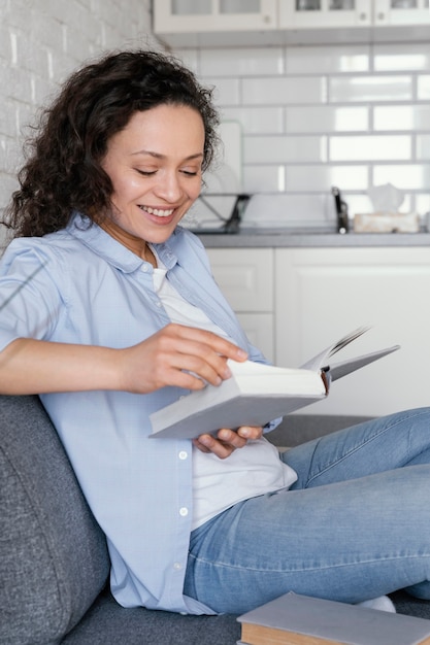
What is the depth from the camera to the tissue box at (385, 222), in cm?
449.0
